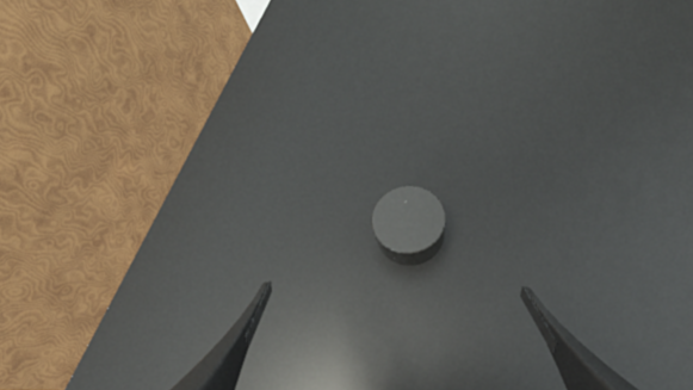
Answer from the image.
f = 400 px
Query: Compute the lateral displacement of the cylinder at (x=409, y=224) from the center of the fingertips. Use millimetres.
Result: Right by 11 millimetres
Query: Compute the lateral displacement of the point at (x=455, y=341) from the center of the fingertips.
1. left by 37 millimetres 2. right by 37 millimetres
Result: 2.
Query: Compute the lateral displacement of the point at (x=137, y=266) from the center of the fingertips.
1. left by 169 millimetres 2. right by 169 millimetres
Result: 1.
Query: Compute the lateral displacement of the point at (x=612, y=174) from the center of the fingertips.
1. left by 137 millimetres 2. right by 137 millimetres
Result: 2.
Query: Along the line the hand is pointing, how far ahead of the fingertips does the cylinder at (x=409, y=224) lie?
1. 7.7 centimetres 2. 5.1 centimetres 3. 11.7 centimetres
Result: 1.
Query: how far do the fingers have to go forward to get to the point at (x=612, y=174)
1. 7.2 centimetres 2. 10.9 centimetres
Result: 2.
